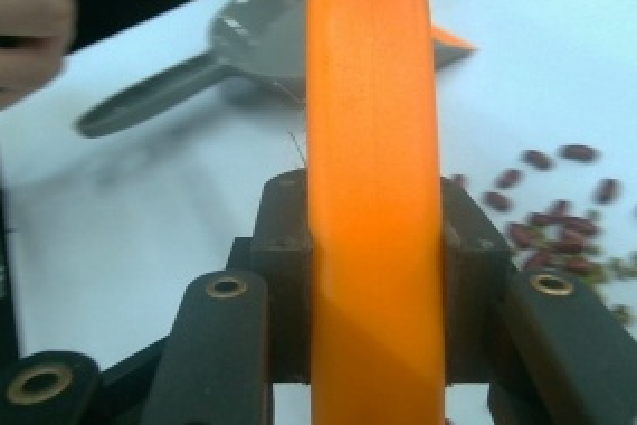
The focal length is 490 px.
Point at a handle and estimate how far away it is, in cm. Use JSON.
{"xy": [162, 90], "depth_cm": 32.3}
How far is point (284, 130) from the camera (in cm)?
32.0
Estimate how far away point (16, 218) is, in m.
0.322
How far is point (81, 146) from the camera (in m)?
0.360
